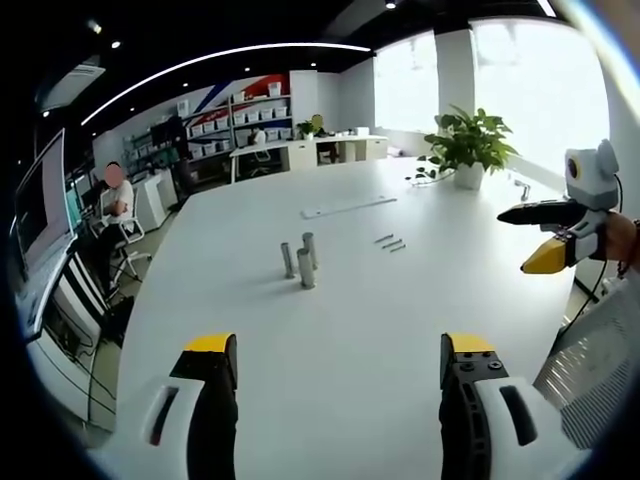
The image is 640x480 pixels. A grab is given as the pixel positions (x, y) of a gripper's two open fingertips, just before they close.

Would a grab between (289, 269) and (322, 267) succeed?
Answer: Yes

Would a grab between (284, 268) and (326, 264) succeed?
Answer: Yes

